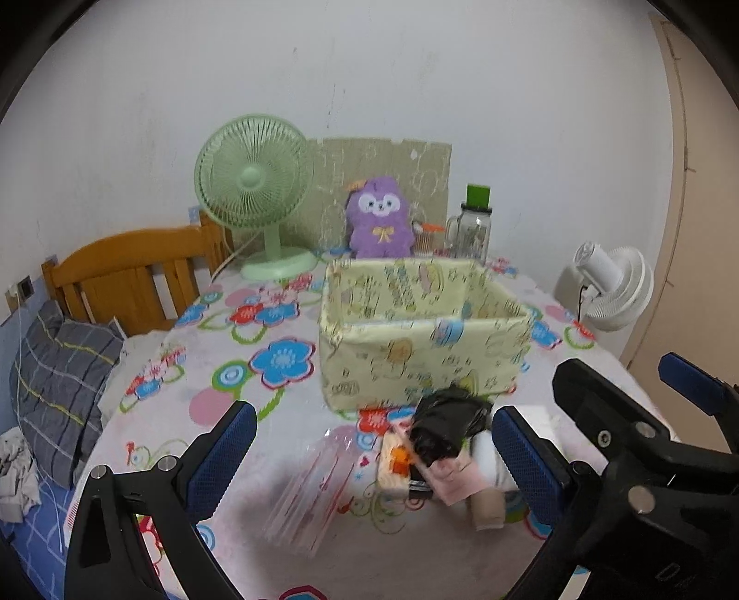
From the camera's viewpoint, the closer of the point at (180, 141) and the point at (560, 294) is the point at (180, 141).
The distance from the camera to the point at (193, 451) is 6.9 cm.
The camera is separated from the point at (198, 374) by 30.3 cm.
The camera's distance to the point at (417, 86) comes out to 49.8 cm.
